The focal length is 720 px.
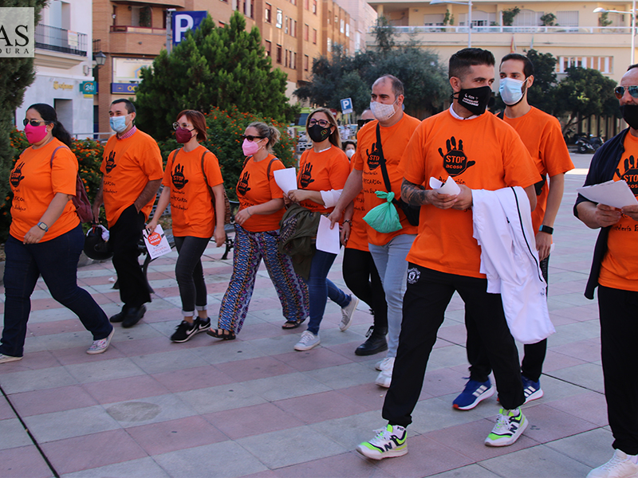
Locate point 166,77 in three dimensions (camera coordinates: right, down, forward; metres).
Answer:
(-4.17, -4.42, 19.88)

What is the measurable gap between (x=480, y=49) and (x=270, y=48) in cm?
5304

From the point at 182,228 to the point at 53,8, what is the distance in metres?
31.9

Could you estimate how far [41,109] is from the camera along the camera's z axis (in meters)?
5.22

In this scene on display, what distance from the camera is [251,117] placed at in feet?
45.4

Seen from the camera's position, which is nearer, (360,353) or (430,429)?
(430,429)

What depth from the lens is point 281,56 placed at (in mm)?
57334

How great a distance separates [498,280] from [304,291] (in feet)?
9.65

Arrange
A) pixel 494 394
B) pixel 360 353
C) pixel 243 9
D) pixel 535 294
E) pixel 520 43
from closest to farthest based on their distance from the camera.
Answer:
pixel 535 294 < pixel 494 394 < pixel 360 353 < pixel 243 9 < pixel 520 43

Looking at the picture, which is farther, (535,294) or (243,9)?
(243,9)

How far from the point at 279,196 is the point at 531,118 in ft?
7.43

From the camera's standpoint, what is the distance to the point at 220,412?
4.29 m

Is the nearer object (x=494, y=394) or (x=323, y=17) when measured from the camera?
(x=494, y=394)

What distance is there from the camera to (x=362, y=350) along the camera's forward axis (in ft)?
17.7

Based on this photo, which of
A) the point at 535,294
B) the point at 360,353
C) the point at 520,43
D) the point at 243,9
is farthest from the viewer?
the point at 520,43

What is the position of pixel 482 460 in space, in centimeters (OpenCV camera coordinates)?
(82, 111, 355)

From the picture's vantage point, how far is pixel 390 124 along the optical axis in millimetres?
4798

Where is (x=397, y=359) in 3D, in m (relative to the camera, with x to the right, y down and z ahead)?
(0.39, 0.61, 3.58)

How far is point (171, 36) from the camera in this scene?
21182 millimetres

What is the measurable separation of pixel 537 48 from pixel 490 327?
61.6 meters

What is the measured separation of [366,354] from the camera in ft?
17.7

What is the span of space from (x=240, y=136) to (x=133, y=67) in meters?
33.1

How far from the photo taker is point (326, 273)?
18.5ft
